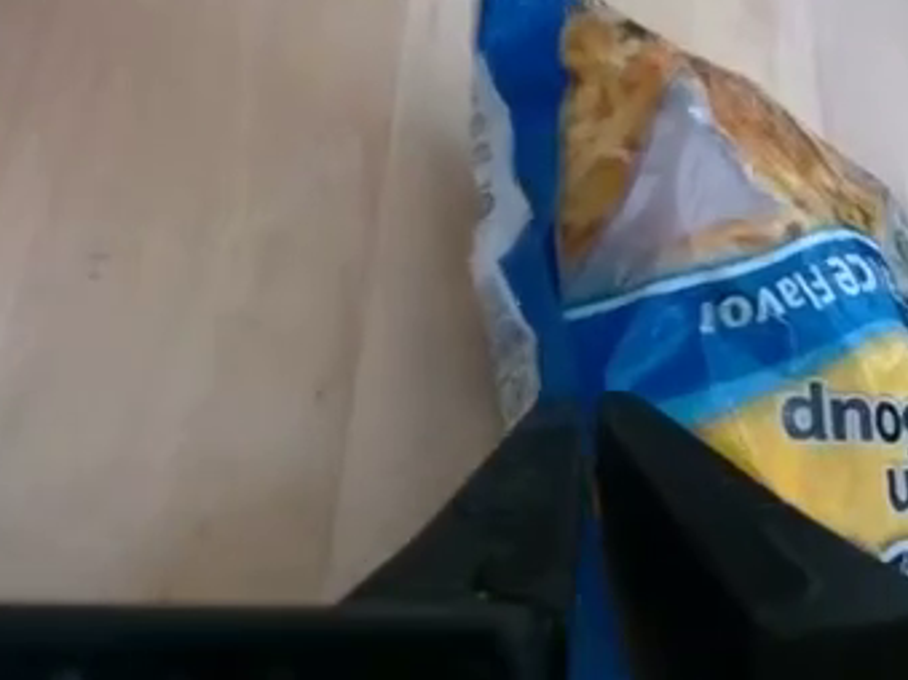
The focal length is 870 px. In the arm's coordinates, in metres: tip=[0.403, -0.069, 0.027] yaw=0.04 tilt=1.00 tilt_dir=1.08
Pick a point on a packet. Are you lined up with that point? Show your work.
Packet: pixel (700, 274)
Spot straight below the gripper: (432, 476)
Error right in the image ≈ 0.015 m
Error up in the image ≈ 0.022 m
Image right, in the arm's axes = (cos(yaw), sin(yaw)) = (cos(0.04), sin(0.04)) = (0.999, 0.040)
Image up, in the arm's axes = (-sin(yaw), cos(yaw)) = (-0.040, 0.999)
Move = error right × image right + error up × image up = 0.015 × (0.999, 0.040) + 0.022 × (-0.040, 0.999) = (0.014, 0.023) m
Goal = tip + move = (0.403, -0.069) + (0.014, 0.023) = (0.417, -0.046) m
Distance to move = √(0.014² + 0.023²) = 0.027 m
Lined up (within 0.02 m)? 0.027 ≥ 0.02, so no
